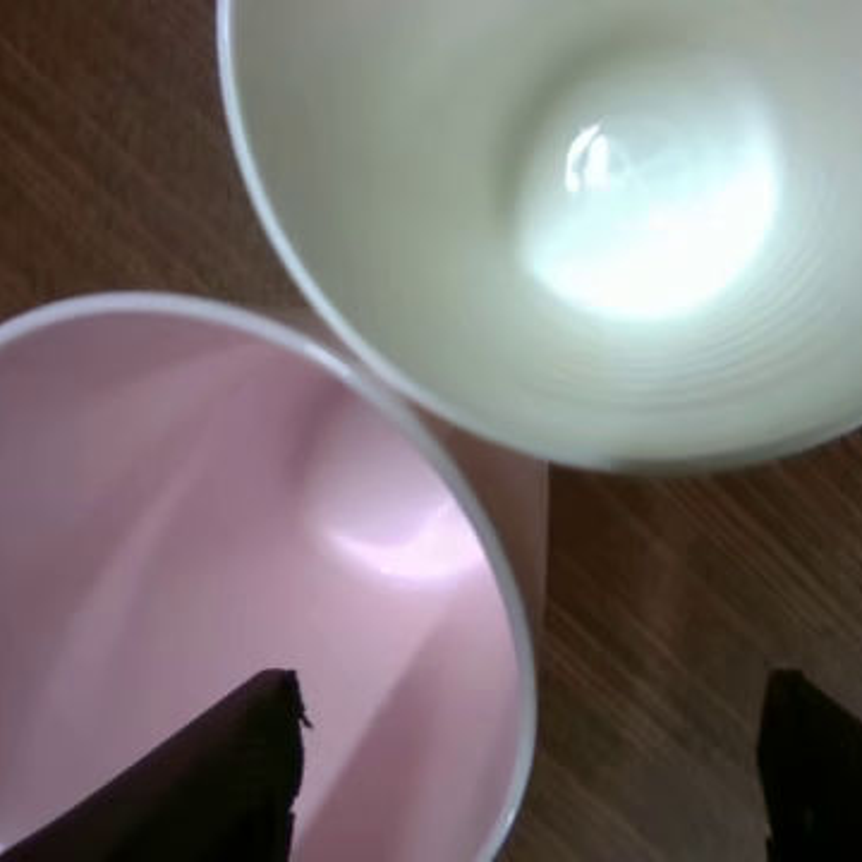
How far is the pale pink cup from the end effector fingertips? Reply in plain English. The gap is 2.9in.
